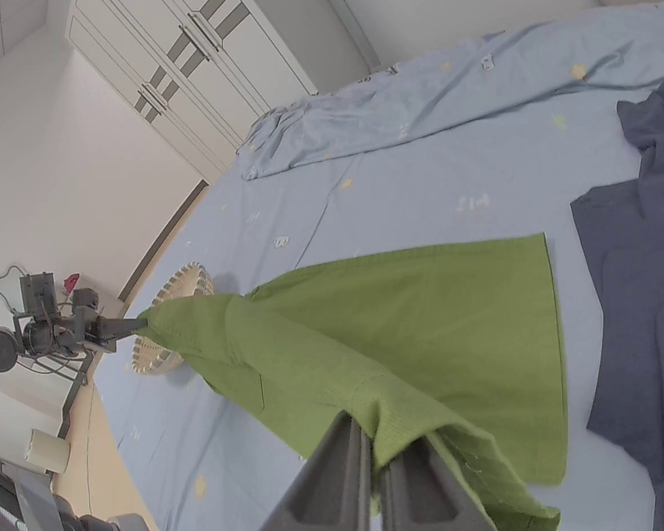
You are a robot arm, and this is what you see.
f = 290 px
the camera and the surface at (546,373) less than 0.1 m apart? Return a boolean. False
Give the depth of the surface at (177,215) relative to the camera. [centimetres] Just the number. 358.4
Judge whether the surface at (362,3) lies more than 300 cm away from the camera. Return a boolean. False
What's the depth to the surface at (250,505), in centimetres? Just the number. 32.1
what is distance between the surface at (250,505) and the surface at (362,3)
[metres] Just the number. 1.884
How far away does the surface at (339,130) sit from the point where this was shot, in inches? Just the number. 29.8
